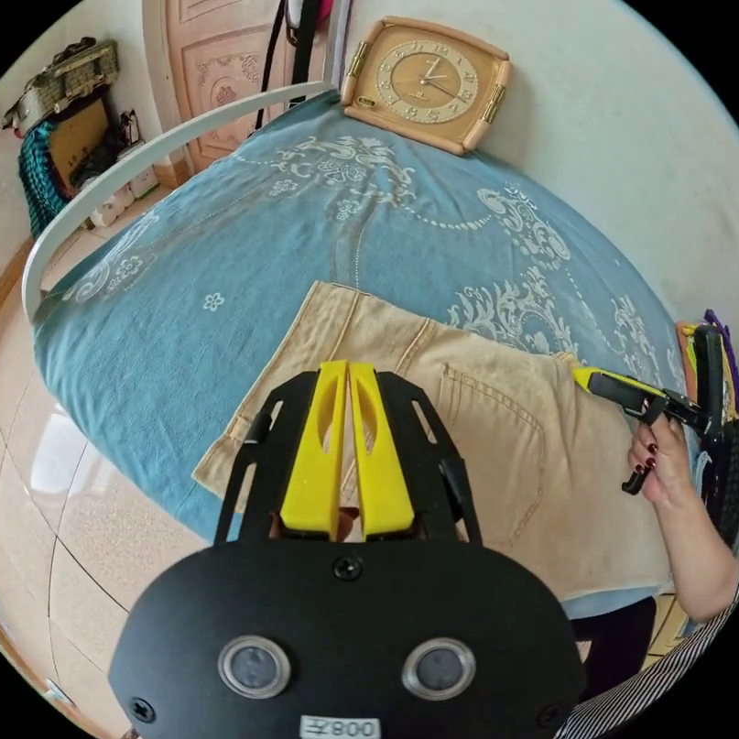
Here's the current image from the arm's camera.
Q: depth of the surface at (365, 353)
A: 0.307 m
Q: Depth check: which is nearer the camera, the surface at (516, 470) or the surface at (198, 198)?
A: the surface at (516, 470)
Q: Need the closer of the surface at (497, 398) and the surface at (294, 259) to the camera.
A: the surface at (497, 398)
Q: Say the depth of the surface at (564, 309).
A: 0.492 m
